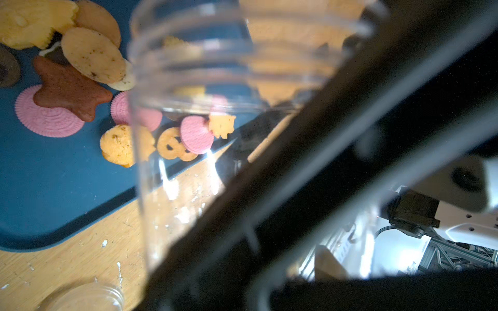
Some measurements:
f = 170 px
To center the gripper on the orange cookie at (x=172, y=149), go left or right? left
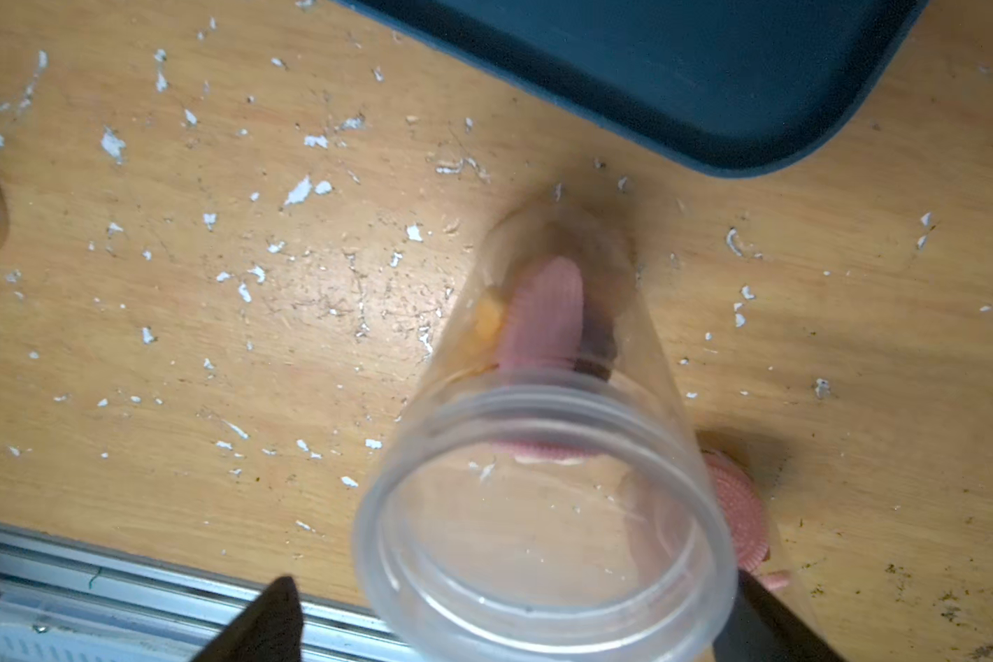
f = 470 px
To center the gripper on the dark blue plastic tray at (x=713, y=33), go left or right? right
